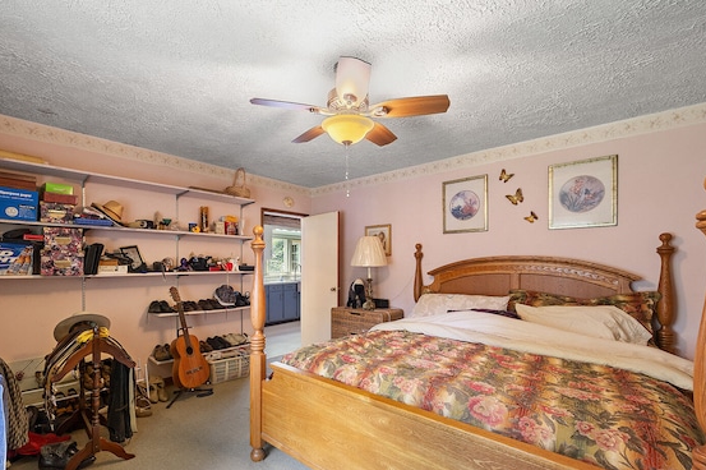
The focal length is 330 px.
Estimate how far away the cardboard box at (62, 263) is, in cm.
268.8
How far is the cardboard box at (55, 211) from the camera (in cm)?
269.1
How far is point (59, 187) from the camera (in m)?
2.730
